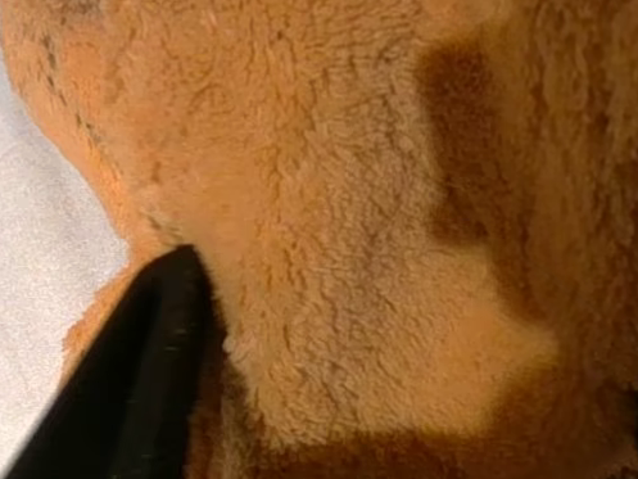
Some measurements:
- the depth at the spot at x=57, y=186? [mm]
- approx. 160 mm
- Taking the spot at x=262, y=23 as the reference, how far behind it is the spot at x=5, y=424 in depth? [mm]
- approx. 54 mm
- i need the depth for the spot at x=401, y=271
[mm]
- approx. 100 mm
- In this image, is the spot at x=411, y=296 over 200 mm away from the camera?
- no
